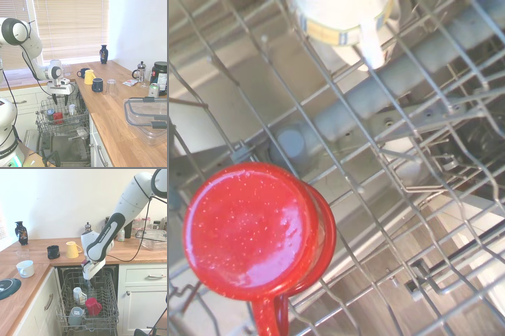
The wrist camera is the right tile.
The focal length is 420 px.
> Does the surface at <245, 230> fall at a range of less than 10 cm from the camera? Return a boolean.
False
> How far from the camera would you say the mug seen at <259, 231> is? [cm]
Around 23.9 cm.
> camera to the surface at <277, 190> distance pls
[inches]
Its depth is about 9.5 in.
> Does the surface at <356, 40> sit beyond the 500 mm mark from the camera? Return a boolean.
False
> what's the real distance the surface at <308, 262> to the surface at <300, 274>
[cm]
Close to 0.8 cm.
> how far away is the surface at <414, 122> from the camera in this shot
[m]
It's about 0.360 m away.
